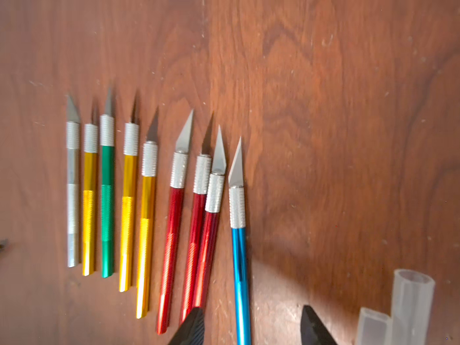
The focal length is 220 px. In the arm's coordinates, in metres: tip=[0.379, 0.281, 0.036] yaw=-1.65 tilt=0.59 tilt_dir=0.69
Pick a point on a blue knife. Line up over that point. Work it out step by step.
Blue knife: pixel (239, 260)
Going straight down, the gripper lands at: (273, 293)
Offset right in the picture ≈ -0.019 m
Offset up in the picture ≈ 0.015 m
Picture right, in the arm's axes = (cos(yaw), sin(yaw)) = (cos(-1.65), sin(-1.65)) = (-0.079, -0.997)
Picture up, in the arm's axes = (-sin(yaw), cos(yaw)) = (0.997, -0.079)
Move = offset right × picture right + offset up × picture up = -0.019 × (-0.079, -0.997) + 0.015 × (0.997, -0.079) = (0.016, 0.018) m
Goal = tip + move = (0.379, 0.281) + (0.016, 0.018) = (0.395, 0.299) m
Distance to move = √(0.016² + 0.018²) = 0.024 m
Lined up to begin with (within 0.02 m)? 0.024 ≥ 0.02, so no
